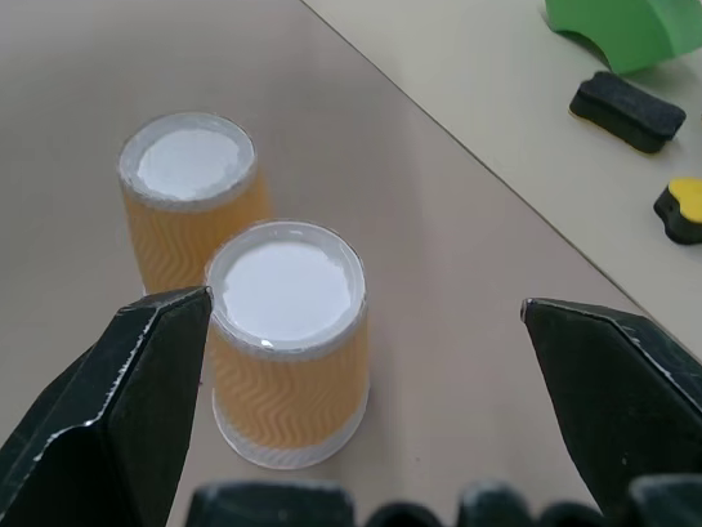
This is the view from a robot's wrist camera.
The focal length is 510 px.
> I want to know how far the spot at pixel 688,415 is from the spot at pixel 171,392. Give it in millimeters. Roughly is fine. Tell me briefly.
Straight line: 68 mm.
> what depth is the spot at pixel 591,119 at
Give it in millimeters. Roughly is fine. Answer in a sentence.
It's roughly 360 mm from the lens.
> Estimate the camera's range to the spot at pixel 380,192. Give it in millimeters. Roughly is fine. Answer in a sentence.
The camera is 306 mm from the spot at pixel 380,192.
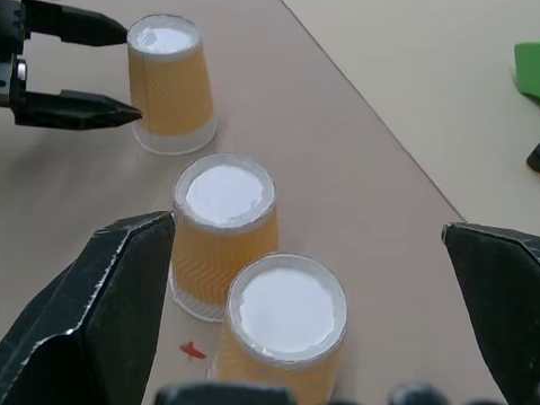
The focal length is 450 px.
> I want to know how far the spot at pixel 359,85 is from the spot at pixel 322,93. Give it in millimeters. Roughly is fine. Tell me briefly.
Straight line: 41 mm.
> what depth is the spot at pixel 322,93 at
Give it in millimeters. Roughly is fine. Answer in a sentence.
It's roughly 427 mm from the lens.
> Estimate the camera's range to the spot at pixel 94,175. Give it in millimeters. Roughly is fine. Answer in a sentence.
The camera is 334 mm from the spot at pixel 94,175.
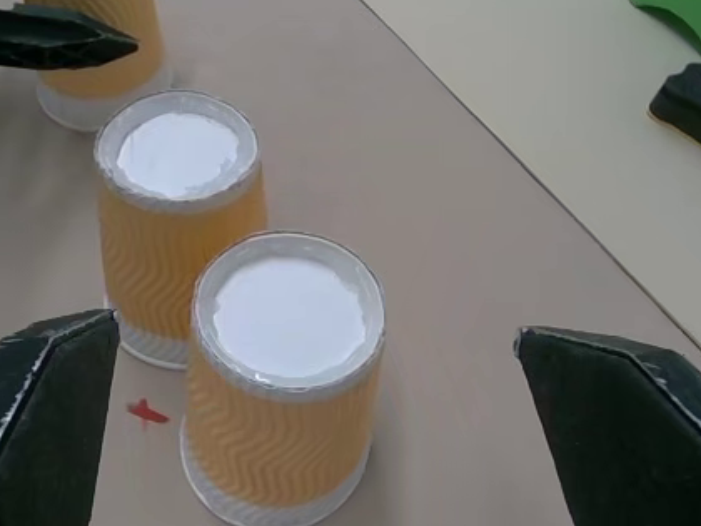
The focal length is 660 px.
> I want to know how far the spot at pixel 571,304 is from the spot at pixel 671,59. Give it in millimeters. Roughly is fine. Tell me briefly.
Straight line: 218 mm.
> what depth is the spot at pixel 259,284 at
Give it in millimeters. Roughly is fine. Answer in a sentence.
It's roughly 181 mm from the lens.
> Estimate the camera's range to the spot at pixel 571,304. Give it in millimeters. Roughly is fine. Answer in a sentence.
The camera is 297 mm from the spot at pixel 571,304.
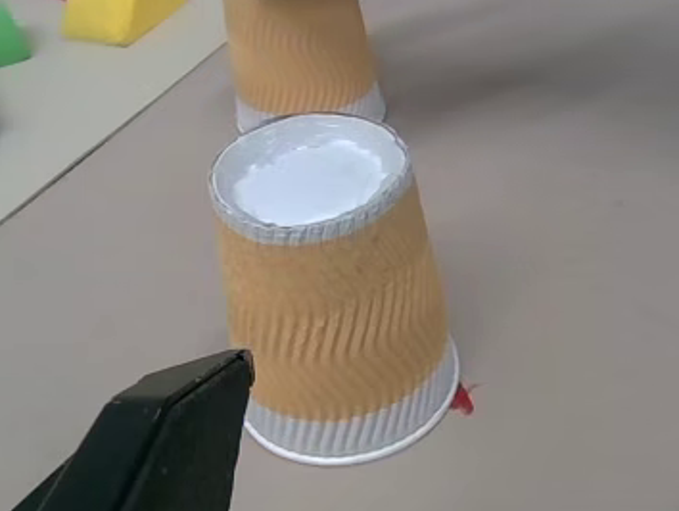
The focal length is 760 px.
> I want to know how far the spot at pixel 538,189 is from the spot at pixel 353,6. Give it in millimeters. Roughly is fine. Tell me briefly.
Straight line: 108 mm.
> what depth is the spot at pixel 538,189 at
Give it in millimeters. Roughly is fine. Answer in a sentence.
It's roughly 309 mm from the lens.
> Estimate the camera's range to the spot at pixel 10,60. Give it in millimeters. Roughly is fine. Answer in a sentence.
The camera is 458 mm from the spot at pixel 10,60.
